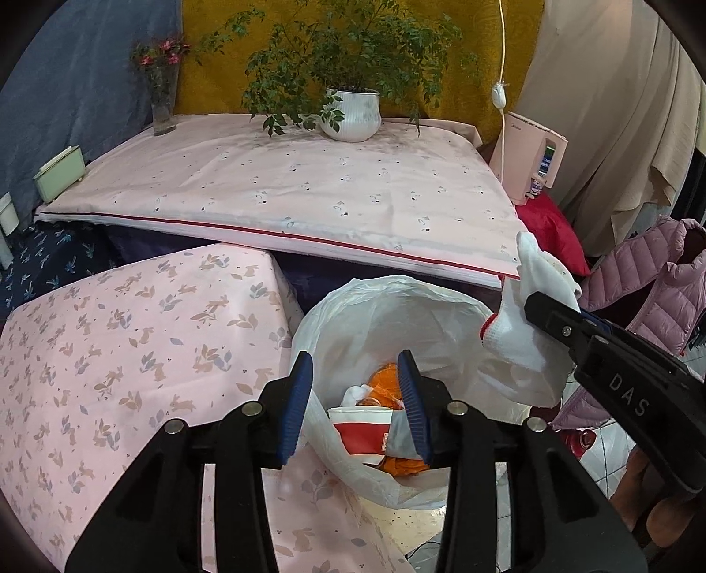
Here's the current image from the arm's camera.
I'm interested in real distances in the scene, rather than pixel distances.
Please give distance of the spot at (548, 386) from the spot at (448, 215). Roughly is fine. About 0.35 meters.
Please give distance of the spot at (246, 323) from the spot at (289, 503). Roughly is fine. About 0.19 meters.
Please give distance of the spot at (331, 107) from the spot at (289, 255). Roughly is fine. About 0.41 meters.
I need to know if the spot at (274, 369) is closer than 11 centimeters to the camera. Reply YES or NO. NO
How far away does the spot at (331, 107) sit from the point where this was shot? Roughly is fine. The depth is 0.55 meters.
